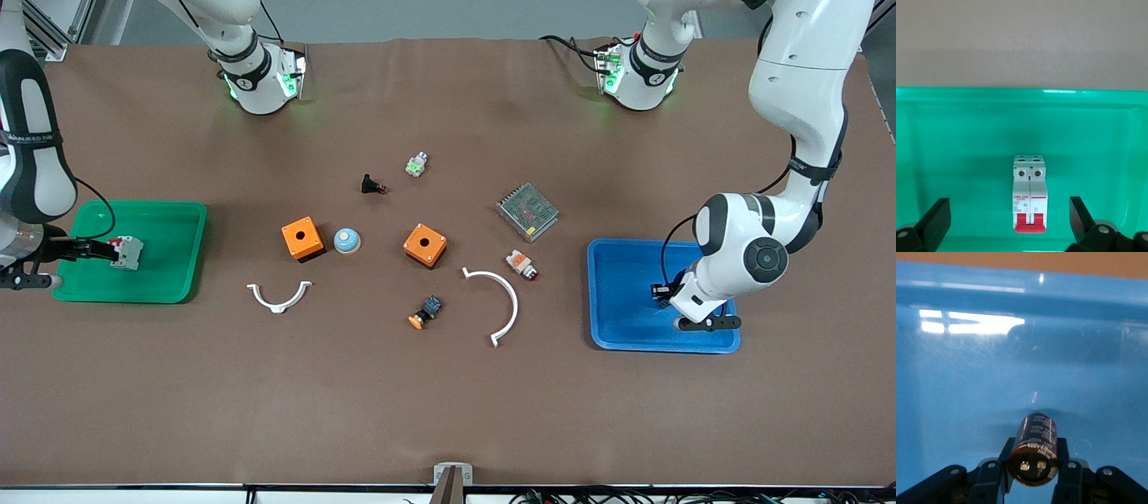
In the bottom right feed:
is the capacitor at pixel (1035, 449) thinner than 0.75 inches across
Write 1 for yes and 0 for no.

0

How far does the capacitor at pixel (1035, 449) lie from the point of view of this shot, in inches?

4.7 inches

